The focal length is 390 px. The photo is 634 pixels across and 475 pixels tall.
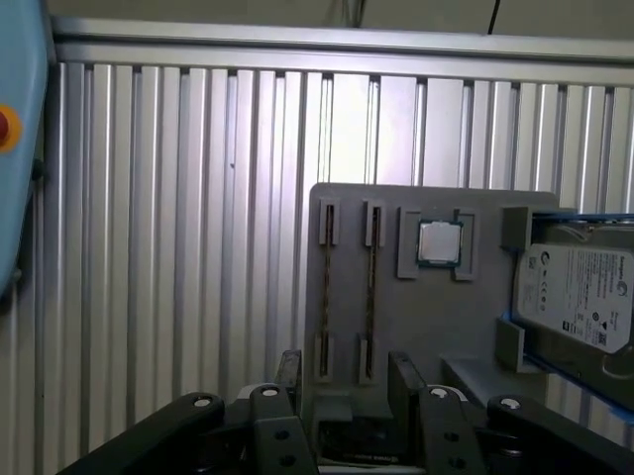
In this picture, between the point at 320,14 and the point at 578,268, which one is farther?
the point at 320,14

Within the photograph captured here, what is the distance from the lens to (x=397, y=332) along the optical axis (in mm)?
327

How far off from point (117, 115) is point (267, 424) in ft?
1.046

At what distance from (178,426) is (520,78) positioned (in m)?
0.358

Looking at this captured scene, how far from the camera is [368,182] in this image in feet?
1.073

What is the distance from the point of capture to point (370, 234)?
310mm

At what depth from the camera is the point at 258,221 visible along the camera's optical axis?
33.0cm

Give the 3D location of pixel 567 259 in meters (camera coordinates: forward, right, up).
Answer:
(0.256, 0.165, -0.012)

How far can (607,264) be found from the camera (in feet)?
0.730

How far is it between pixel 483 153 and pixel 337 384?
0.230 meters

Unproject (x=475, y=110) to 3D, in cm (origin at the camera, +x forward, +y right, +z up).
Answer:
(32.6, 13.2, 11.0)

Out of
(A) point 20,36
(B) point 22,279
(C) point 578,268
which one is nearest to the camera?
(C) point 578,268

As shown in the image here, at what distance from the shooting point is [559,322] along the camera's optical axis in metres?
0.262

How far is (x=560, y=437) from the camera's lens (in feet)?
0.294

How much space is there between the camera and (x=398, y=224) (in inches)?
12.59

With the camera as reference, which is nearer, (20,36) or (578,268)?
(578,268)

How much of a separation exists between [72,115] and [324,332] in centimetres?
27.8

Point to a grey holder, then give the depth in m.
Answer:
(466, 332), 0.327 m
